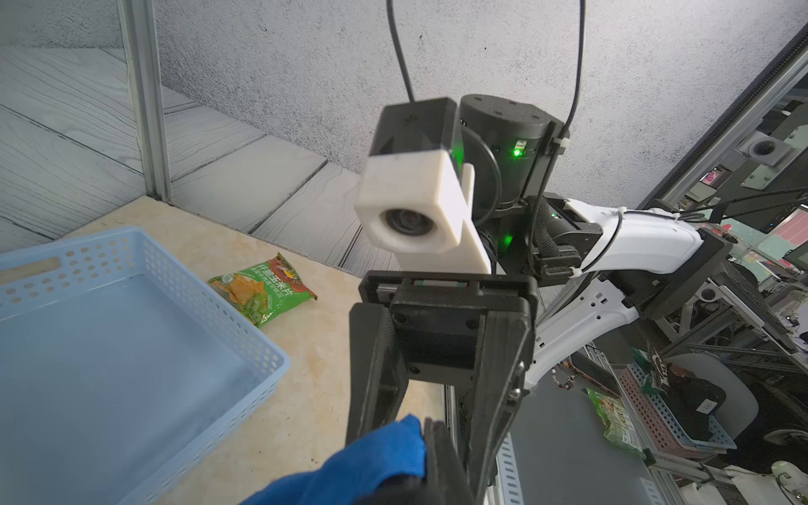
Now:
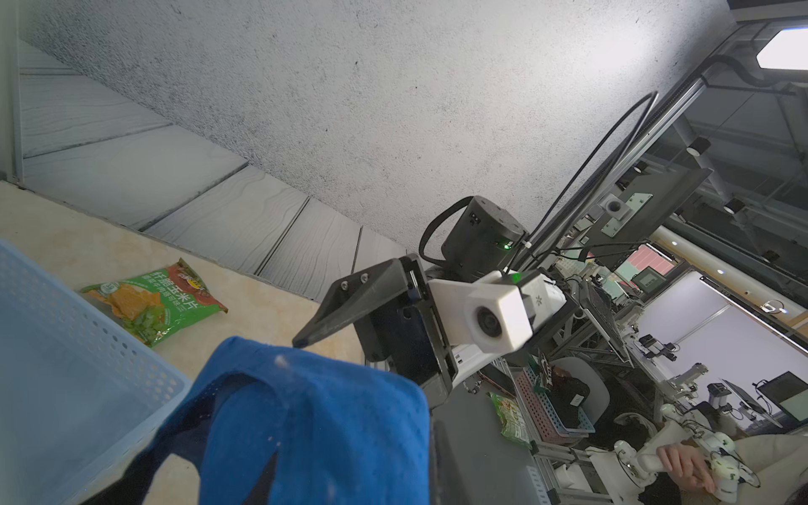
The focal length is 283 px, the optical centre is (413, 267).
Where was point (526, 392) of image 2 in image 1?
[633, 392]
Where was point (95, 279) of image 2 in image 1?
[218, 272]
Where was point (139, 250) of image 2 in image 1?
[248, 247]
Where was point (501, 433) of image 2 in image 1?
[603, 436]
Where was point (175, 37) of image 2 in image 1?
[263, 54]
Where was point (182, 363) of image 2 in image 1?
[283, 342]
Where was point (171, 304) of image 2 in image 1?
[272, 291]
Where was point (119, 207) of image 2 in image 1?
[233, 214]
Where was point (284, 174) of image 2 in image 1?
[358, 166]
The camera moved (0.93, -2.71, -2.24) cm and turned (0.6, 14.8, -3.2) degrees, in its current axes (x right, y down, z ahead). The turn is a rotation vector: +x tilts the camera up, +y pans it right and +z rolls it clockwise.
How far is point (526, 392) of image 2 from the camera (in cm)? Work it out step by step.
Match in image 1: (633, 392)
Lens distortion: small, but non-square pixels can throw off triangulation
Depth ≈ 109.1 cm
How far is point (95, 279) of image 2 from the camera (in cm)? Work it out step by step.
Match in image 1: (218, 272)
Lens distortion: small
Corrected for the turn = (218, 272) rotated by (-0.6, -14.8, 3.2) degrees = (83, 261)
Shift in y = 261 - 279 = -18 px
Pixels from centre = 261 - 267 = -6 px
Depth = (focal length × move down - pixels from centre × move ahead) / shift = (283 × (-2.71) - (-6) × (-2.24)) / (-18) = (-766.93 - 13.44) / (-18) = -780.37 / (-18) = 43.4 cm
